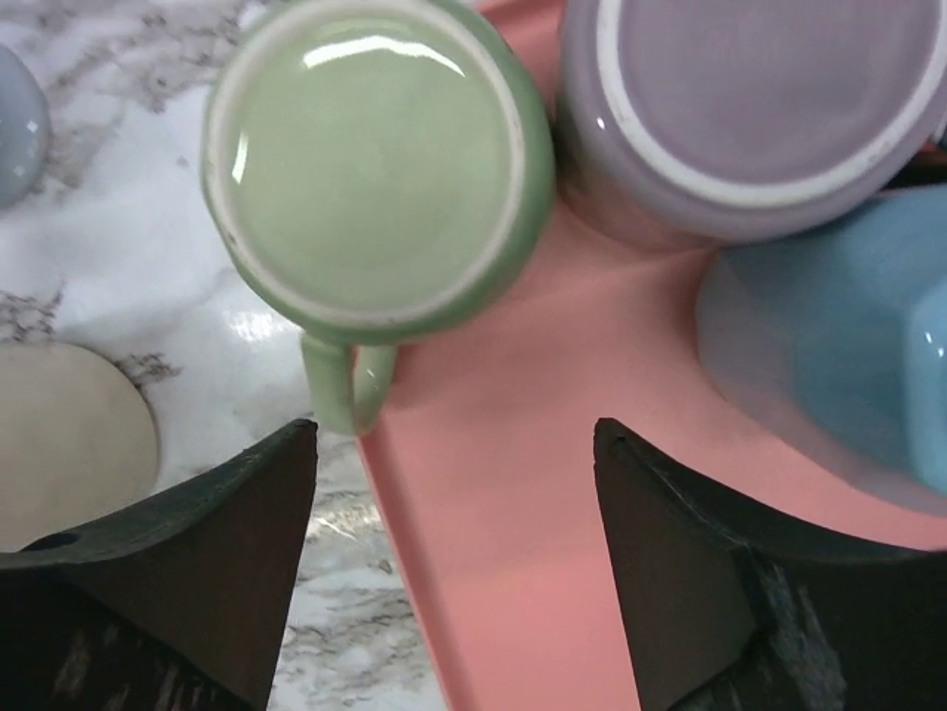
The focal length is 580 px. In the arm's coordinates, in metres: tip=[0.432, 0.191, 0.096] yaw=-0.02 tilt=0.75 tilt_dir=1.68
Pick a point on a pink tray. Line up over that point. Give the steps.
Pink tray: pixel (478, 452)
Spot straight below the gripper: (484, 385)
Gap right in the picture ≈ -0.003 m
Gap up in the picture ≈ -0.027 m
Picture right, in the arm's axes = (cos(yaw), sin(yaw)) = (cos(-0.02), sin(-0.02)) = (1.000, -0.020)
Picture up, in the arm's axes = (-sin(yaw), cos(yaw)) = (0.020, 1.000)
Move = gap right × picture right + gap up × picture up = -0.003 × (1.000, -0.020) + (-0.027) × (0.020, 1.000) = (-0.004, -0.027) m
Target = tip + move = (0.432, 0.191) + (-0.004, -0.027) = (0.428, 0.164) m
Length of the move = √((-0.004)² + (-0.027)²) = 0.027 m
Already lined up (within 0.02 m)? 0.027 ≥ 0.02, so no
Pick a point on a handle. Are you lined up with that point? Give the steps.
Handle: pixel (349, 391)
Spot straight below the gripper: (484, 385)
Gap right in the picture ≈ -0.032 m
Gap up in the picture ≈ 0.008 m
Picture right, in the arm's axes = (cos(yaw), sin(yaw)) = (cos(-0.02), sin(-0.02)) = (1.000, -0.020)
Picture up, in the arm's axes = (-sin(yaw), cos(yaw)) = (0.020, 1.000)
Move = gap right × picture right + gap up × picture up = -0.032 × (1.000, -0.020) + 0.008 × (0.020, 1.000) = (-0.032, 0.009) m
Target = tip + move = (0.432, 0.191) + (-0.032, 0.009) = (0.400, 0.200) m
Length of the move = √((-0.032)² + 0.009²) = 0.033 m
Lined up (within 0.02 m)? 0.033 ≥ 0.02, so no
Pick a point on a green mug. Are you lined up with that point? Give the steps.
Green mug: pixel (379, 166)
Spot straight below the gripper: (484, 385)
Gap right in the picture ≈ -0.013 m
Gap up in the picture ≈ 0.064 m
Picture right, in the arm's axes = (cos(yaw), sin(yaw)) = (cos(-0.02), sin(-0.02)) = (1.000, -0.020)
Picture up, in the arm's axes = (-sin(yaw), cos(yaw)) = (0.020, 1.000)
Move = gap right × picture right + gap up × picture up = -0.013 × (1.000, -0.020) + 0.064 × (0.020, 1.000) = (-0.012, 0.064) m
Target = tip + move = (0.432, 0.191) + (-0.012, 0.064) = (0.420, 0.255) m
Length of the move = √((-0.012)² + 0.064²) = 0.065 m
Lined up (within 0.02 m)? 0.065 ≥ 0.02, so no
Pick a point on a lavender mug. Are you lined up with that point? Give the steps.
Lavender mug: pixel (742, 122)
Spot straight below the gripper: (484, 385)
Gap right in the picture ≈ 0.064 m
Gap up in the picture ≈ 0.071 m
Picture right, in the arm's axes = (cos(yaw), sin(yaw)) = (cos(-0.02), sin(-0.02)) = (1.000, -0.020)
Picture up, in the arm's axes = (-sin(yaw), cos(yaw)) = (0.020, 1.000)
Move = gap right × picture right + gap up × picture up = 0.064 × (1.000, -0.020) + 0.071 × (0.020, 1.000) = (0.065, 0.070) m
Target = tip + move = (0.432, 0.191) + (0.065, 0.070) = (0.497, 0.261) m
Length of the move = √(0.065² + 0.070²) = 0.096 m
Lined up (within 0.02 m)? 0.096 ≥ 0.02, so no
